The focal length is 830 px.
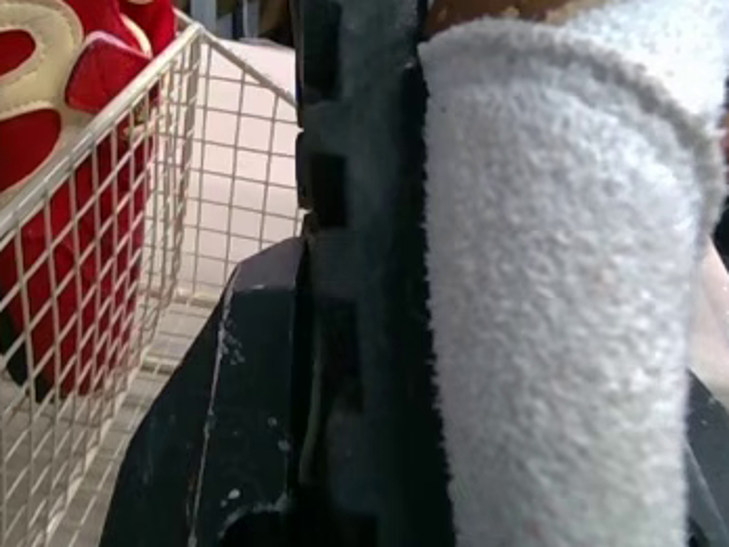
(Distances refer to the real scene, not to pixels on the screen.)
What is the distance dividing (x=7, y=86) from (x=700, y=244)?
0.667ft

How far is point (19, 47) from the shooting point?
0.209 meters

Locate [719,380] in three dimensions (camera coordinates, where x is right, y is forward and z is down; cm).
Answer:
(16.2, 38.7, 4.8)

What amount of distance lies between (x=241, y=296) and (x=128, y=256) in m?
0.202

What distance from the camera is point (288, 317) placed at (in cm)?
7.1

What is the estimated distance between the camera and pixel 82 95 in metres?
0.217

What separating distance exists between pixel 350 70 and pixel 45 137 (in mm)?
186

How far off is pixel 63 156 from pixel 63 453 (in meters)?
0.130

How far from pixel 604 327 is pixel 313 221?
23 mm

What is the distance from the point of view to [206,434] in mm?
65

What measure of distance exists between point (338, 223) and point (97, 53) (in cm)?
17.8

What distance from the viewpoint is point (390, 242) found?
6.1cm

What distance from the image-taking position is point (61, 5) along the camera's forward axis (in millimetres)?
207

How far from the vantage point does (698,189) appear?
5.3cm

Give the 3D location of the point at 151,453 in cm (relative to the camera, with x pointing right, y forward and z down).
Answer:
(-1.7, 6.5, 1.4)

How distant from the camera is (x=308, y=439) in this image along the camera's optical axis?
6.4 cm

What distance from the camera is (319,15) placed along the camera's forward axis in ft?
0.202

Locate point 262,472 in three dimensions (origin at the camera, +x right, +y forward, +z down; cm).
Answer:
(-0.8, 6.2, 1.5)
